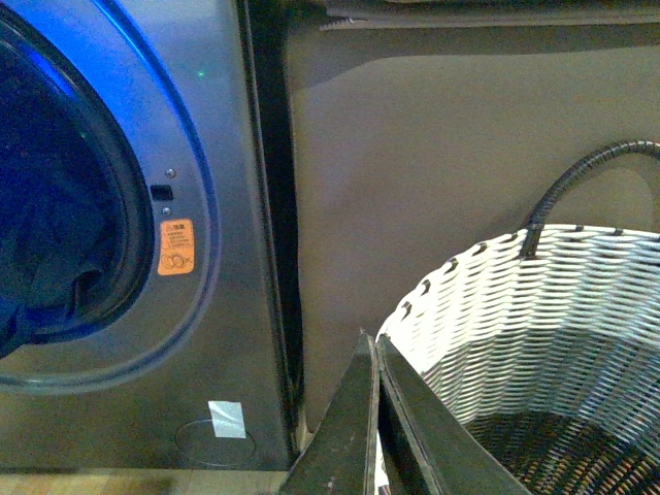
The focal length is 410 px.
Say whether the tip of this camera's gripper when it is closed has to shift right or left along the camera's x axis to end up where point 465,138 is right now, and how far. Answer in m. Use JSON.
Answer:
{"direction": "right", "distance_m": 0.106}

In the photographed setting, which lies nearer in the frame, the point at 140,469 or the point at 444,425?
the point at 444,425

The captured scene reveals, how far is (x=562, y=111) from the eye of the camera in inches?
12.94

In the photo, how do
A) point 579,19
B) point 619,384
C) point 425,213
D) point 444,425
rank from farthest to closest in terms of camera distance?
point 619,384
point 425,213
point 579,19
point 444,425

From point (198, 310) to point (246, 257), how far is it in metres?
0.091

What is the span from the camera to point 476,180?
362 millimetres

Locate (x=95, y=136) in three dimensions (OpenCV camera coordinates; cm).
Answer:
(-19.7, -9.7, 34.2)

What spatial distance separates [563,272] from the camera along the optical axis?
39.0 cm

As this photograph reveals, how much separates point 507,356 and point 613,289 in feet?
0.404

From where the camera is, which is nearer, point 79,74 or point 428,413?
point 428,413

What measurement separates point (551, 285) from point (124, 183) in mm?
411

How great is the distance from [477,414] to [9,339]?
551 mm

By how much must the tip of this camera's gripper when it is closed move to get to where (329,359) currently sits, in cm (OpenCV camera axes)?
(-0.9, 10.6, 39.4)

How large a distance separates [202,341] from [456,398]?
28.8 cm

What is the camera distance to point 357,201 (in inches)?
15.01

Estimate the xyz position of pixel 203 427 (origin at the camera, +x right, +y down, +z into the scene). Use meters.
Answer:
(-0.168, 0.232, 0.541)

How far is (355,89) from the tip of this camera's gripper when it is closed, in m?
0.277

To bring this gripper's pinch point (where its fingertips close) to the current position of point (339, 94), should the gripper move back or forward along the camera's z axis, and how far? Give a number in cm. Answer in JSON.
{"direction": "forward", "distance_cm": 23.2}

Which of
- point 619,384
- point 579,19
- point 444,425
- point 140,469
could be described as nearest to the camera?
point 444,425

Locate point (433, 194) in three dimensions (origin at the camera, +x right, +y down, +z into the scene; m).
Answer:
(0.093, -0.053, 0.372)

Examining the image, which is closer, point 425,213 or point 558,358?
point 425,213

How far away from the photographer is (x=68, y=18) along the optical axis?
290 mm

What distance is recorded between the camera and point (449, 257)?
407mm

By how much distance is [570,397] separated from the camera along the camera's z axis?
19.22 inches

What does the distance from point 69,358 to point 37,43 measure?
1.133 feet

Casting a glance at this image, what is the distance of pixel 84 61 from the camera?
12.07 inches

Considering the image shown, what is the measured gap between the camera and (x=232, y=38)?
292 mm
